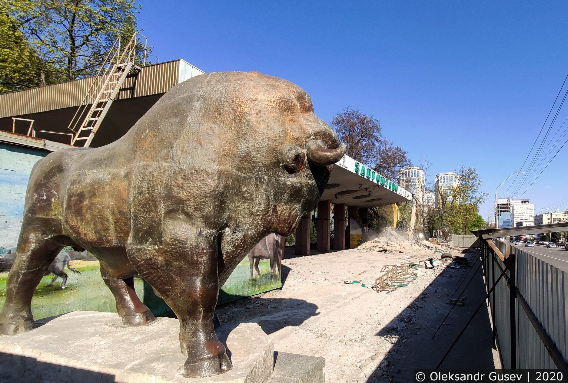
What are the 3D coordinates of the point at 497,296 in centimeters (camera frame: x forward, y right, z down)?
(640, 396, 195)

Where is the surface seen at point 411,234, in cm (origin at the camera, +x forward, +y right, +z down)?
(3234, 1195, 407)

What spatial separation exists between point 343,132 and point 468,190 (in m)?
18.3

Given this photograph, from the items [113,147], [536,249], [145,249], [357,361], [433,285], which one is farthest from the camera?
[536,249]

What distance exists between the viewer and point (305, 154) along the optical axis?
2635 mm

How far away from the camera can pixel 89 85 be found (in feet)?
35.0

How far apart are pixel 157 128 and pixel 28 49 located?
57.2ft

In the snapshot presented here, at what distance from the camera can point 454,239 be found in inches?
1251

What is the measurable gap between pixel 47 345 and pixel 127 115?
966cm

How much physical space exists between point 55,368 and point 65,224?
1178mm

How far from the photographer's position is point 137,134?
2740 mm

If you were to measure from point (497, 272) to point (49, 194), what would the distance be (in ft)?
25.2

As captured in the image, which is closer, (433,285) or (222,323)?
(222,323)

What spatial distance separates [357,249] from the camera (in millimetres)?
26344

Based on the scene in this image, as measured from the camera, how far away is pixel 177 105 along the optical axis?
8.75 feet

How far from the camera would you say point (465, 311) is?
9.30 metres

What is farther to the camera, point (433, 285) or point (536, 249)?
point (536, 249)

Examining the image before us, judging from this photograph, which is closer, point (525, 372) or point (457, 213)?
point (525, 372)

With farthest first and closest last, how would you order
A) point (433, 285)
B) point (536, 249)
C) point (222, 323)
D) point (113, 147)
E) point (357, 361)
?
1. point (536, 249)
2. point (433, 285)
3. point (357, 361)
4. point (222, 323)
5. point (113, 147)

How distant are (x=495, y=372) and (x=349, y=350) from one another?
3.16 meters

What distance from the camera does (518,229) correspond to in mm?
4324

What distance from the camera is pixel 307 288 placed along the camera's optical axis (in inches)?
460

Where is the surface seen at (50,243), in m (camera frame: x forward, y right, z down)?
(3.36, -2.27, 0.51)
